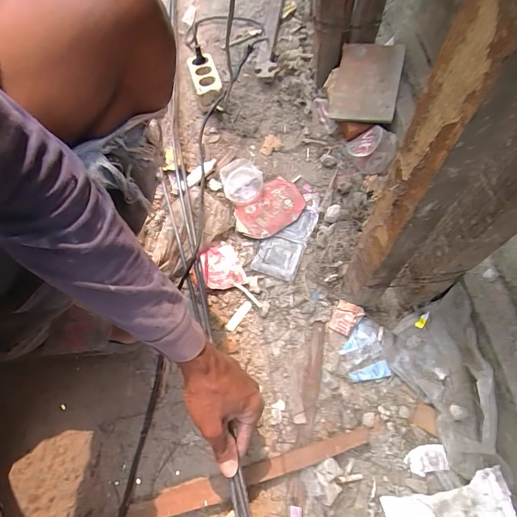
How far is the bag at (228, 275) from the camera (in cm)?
62.6
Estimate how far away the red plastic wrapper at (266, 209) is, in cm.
68.4
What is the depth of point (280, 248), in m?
0.657
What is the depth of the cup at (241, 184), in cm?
69.7
